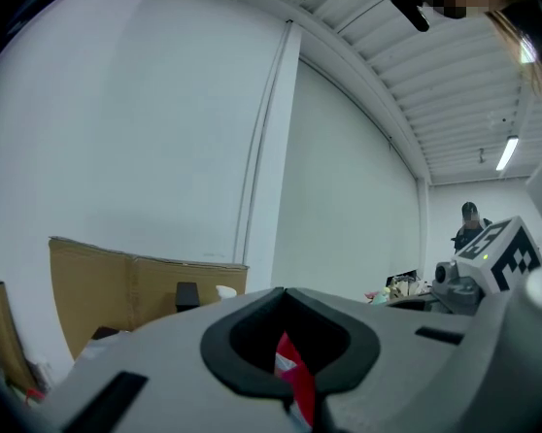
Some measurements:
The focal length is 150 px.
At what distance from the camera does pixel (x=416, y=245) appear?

Approx. 83.9 inches.

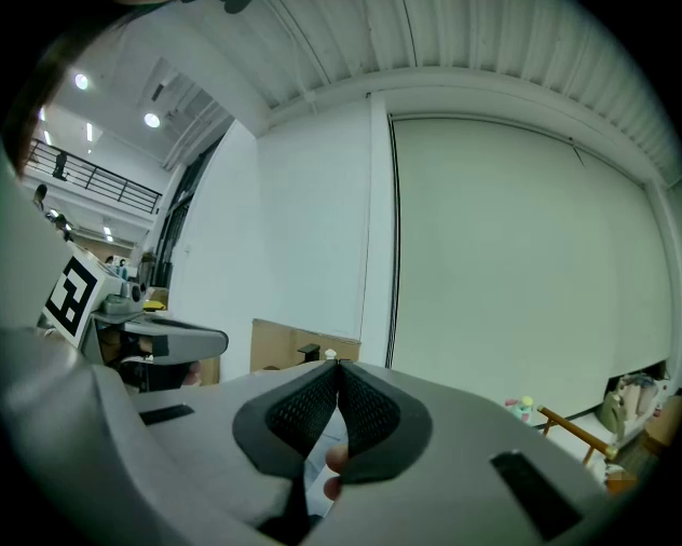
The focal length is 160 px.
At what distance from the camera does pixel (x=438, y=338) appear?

Approx. 26.4 inches.

